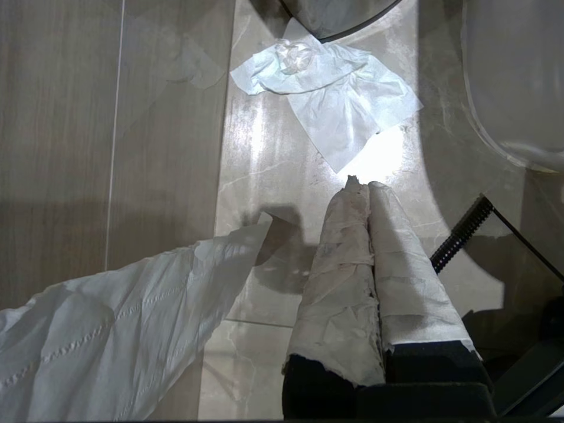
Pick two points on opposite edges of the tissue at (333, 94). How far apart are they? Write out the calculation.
Actual size ≈ 19.9 cm
Opposite edges: (275, 44), (377, 133)
Apparent size = √((377 - 275)² + (133 - 44)²) = 135 px
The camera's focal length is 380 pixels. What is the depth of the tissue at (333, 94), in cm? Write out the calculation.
Distance = focal length · actual size / apparent size = 380 · 19.9 / 135 = 56.0 cm
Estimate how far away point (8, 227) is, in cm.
22.1
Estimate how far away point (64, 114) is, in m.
0.253
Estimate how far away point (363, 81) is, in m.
0.565
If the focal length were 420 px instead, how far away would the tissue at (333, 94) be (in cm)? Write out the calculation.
Distance = focal length · actual size / apparent size = 420 · 19.9 / 135 = 61.9 cm
